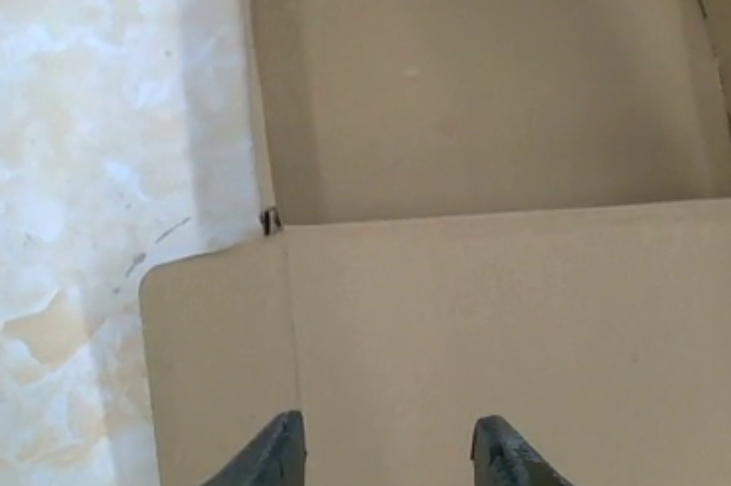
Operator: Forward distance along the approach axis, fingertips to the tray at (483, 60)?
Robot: 28.7 centimeters
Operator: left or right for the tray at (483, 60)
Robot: right
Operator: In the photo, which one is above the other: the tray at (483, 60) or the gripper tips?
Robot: the tray at (483, 60)
